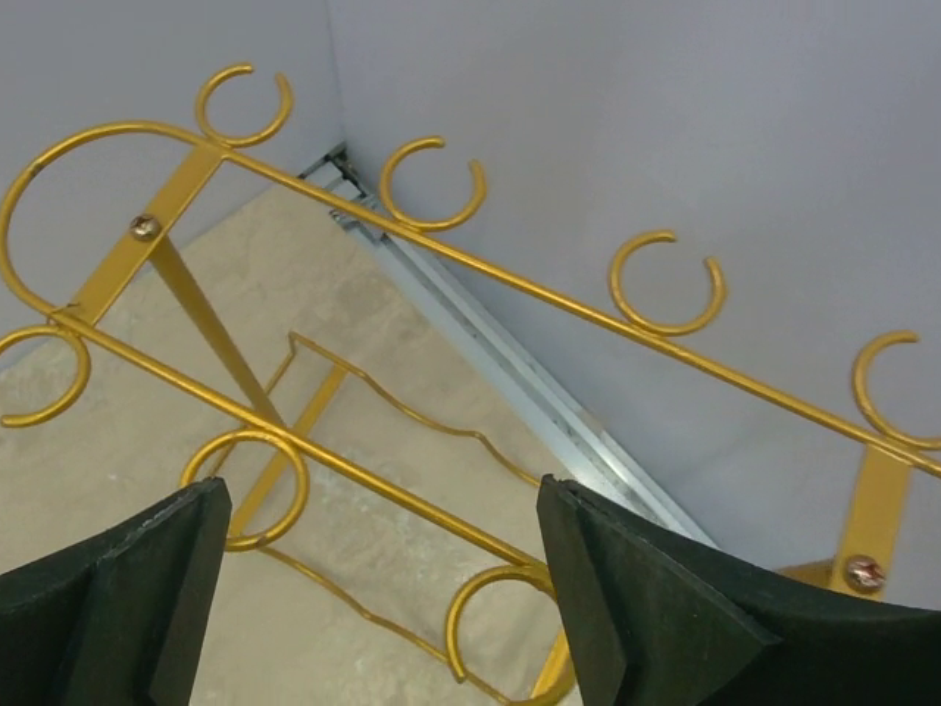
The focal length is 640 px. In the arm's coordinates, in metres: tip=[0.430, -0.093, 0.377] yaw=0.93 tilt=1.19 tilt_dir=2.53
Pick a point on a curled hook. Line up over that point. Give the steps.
Curled hook: pixel (881, 344)
Where the gripper would land: (392, 495)
Offset right in the picture ≈ 0.143 m
Offset up in the picture ≈ 0.041 m
Picture right, in the arm's axes = (cos(yaw), sin(yaw)) = (cos(0.93), sin(0.93)) = (0.598, 0.802)
Picture up, in the arm's axes = (-sin(yaw), cos(yaw)) = (-0.802, 0.598)
Move = offset right * picture right + offset up * picture up = 0.143 * (0.598, 0.802) + 0.041 * (-0.802, 0.598) = (0.053, 0.139) m
New position = tip + move = (0.430, -0.093) + (0.053, 0.139) = (0.483, 0.046) m
Distance to move = sqrt(0.053^2 + 0.139^2) = 0.149 m
Already lined up (within 0.02 m)? 0.149 >= 0.02, so no
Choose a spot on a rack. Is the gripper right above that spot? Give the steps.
Rack: pixel (854, 569)
Where the gripper would land: (392, 495)
Offset right in the picture ≈ 0.119 m
Offset up in the picture ≈ -0.021 m
Picture right, in the arm's axes = (cos(yaw), sin(yaw)) = (cos(0.93), sin(0.93)) = (0.598, 0.802)
Picture up, in the arm's axes = (-sin(yaw), cos(yaw)) = (-0.802, 0.598)
Move = offset right * picture right + offset up * picture up = 0.119 * (0.598, 0.802) + (-0.021) * (-0.802, 0.598) = (0.088, 0.083) m
New position = tip + move = (0.430, -0.093) + (0.088, 0.083) = (0.518, -0.010) m
Distance to move = sqrt(0.088^2 + 0.083^2) = 0.121 m
Lined up (within 0.02 m)? 0.121 >= 0.02, so no
